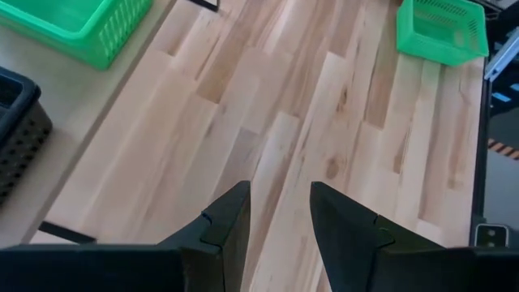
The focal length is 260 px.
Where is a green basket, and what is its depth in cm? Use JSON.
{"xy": [440, 24], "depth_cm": 52.8}
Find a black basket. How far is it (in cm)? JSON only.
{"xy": [26, 124], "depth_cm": 16.1}
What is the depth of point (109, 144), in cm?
34.8
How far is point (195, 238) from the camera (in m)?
0.06
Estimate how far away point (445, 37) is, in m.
0.52
